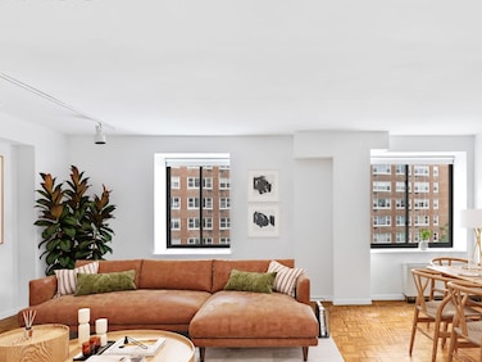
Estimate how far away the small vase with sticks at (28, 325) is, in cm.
280.6
